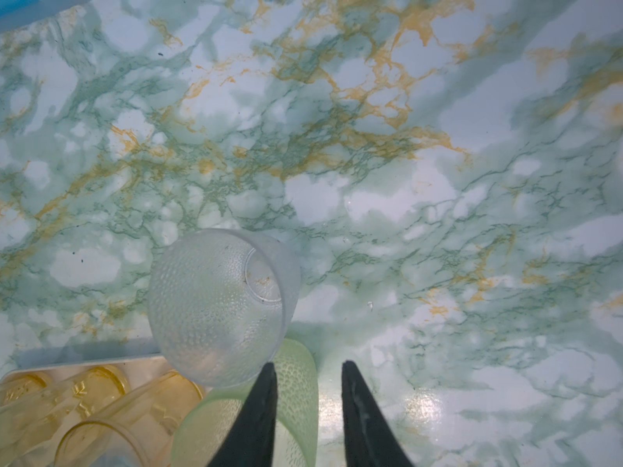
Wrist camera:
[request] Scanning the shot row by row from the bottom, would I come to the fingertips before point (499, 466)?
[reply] no
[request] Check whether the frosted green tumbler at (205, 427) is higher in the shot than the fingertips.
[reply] no
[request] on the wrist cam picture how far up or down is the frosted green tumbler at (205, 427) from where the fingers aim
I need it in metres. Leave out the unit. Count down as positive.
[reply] +0.061
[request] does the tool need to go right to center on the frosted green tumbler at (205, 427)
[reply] no
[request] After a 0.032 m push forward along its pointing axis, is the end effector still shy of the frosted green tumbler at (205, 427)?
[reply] no
